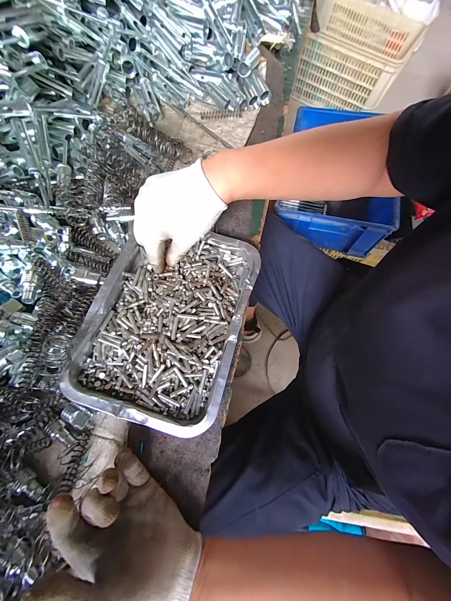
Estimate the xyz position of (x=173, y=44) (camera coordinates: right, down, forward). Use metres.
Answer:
(-0.099, -0.482, 0.436)

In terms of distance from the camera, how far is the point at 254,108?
442 mm

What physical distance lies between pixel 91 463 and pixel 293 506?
11.56 inches

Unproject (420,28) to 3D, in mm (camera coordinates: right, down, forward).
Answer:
(891, -1243, 1059)

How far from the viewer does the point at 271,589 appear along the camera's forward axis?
0.213 m

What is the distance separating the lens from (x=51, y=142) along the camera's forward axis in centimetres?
38.7

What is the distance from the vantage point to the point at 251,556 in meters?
0.231

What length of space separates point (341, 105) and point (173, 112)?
1.305 m

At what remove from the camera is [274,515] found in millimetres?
340

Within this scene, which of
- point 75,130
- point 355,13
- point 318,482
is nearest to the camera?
point 318,482

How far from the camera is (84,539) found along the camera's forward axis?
0.200 meters

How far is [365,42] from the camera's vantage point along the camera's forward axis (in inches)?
50.23

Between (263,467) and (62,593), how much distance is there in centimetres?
27.0

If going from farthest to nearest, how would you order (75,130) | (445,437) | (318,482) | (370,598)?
(75,130), (318,482), (370,598), (445,437)

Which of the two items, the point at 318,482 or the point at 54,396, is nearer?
the point at 54,396

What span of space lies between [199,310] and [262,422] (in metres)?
0.264

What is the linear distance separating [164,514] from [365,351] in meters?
0.261

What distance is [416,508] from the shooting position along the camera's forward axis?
177 millimetres

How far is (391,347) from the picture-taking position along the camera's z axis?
0.705 ft

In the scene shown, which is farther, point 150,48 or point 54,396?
point 150,48

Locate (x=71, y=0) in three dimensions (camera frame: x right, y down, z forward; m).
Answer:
(-0.250, -0.489, 0.377)

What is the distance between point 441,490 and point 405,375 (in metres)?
0.079

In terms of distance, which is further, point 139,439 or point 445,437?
point 139,439
